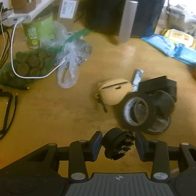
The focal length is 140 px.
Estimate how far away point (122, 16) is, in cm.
31.9
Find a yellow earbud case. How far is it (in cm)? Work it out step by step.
Position in the image: (114, 92)
Endpoints: (100, 96), (131, 84)
Size in the image = sqrt((131 - 100)^2 + (96 - 84)^2) = 33 px
Physical size ≈ 6.7 cm
Distance = focal length * physical size / size in the image = 140 * 6.7 / 33 = 28.4 cm
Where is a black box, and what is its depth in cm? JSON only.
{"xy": [157, 84], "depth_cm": 29.6}
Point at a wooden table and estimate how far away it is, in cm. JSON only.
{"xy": [45, 109], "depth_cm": 25.7}
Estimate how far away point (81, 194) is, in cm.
4.6
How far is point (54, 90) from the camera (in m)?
0.283
